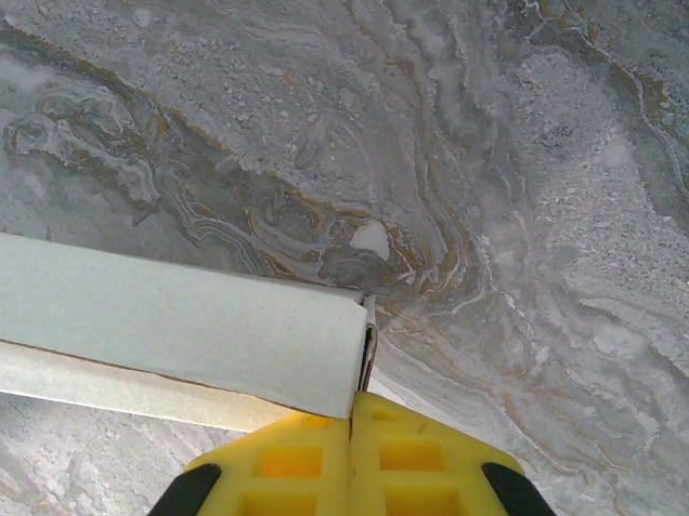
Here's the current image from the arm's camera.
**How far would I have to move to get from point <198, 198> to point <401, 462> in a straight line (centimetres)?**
19.8 cm

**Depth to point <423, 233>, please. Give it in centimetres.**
22.0 cm

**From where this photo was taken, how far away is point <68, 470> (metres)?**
0.250 m

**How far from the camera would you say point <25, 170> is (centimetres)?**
24.8 cm

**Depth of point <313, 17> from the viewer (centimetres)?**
22.4 cm

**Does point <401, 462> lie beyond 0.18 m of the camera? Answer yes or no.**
No

